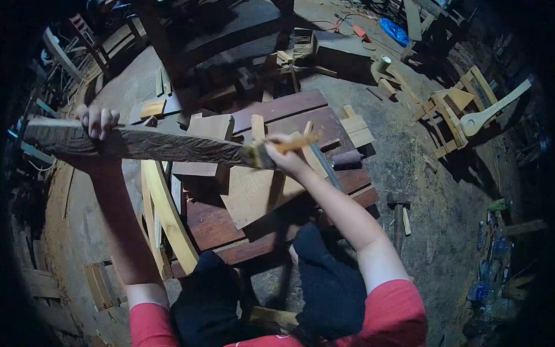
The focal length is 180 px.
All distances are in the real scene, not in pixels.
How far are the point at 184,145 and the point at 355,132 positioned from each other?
0.659 meters

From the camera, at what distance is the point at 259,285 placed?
57.1cm

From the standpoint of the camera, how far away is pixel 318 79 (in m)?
0.819

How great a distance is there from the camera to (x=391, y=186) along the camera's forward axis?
2.243 ft

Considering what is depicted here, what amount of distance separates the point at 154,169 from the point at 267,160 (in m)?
0.417

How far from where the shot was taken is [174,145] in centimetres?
22.9

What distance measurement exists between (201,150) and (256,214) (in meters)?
0.272

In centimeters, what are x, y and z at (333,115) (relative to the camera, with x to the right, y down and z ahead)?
(22.2, -23.1, 66.5)

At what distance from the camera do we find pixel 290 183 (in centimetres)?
51.3

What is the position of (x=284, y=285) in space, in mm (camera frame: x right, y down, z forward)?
(25, 413, 569)

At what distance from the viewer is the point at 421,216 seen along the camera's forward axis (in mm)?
646

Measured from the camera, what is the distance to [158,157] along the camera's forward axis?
20.4cm

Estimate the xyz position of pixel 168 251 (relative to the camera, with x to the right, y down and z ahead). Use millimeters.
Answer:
(-396, 280, 516)

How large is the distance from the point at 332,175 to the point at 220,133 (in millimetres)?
393

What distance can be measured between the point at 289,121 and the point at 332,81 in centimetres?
40.9

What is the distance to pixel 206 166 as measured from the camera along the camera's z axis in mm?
478

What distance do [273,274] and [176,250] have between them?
353 millimetres

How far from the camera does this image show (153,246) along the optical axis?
482 millimetres
